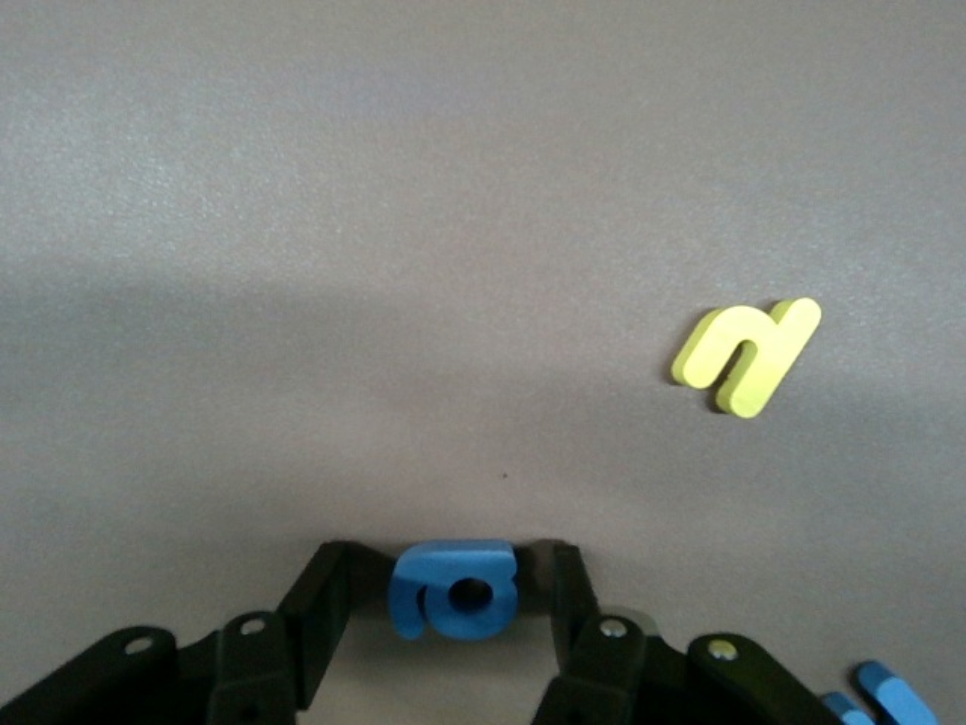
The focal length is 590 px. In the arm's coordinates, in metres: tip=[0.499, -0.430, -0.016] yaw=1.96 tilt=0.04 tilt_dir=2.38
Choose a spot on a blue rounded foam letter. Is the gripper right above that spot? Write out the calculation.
Blue rounded foam letter: at (433, 574)
Spot straight below the gripper: (451, 590)
Error right in the picture ≈ -0.004 m
Error up in the picture ≈ 0.011 m
Picture right, in the arm's axes = (cos(yaw), sin(yaw)) = (cos(1.96), sin(1.96)) = (-0.379, 0.925)
Picture up, in the arm's axes = (-sin(yaw), cos(yaw)) = (-0.925, -0.379)
Move = error right · picture right + error up · picture up = -0.004 · (-0.379, 0.925) + 0.011 · (-0.925, -0.379) = (-0.009, -0.008) m
Goal = tip + move = (0.499, -0.430) + (-0.009, -0.008) = (0.490, -0.438) m
Length of the move = √((-0.009)² + (-0.008)²) = 0.012 m
Lined up (within 0.02 m)? 0.012 < 0.02, so yes
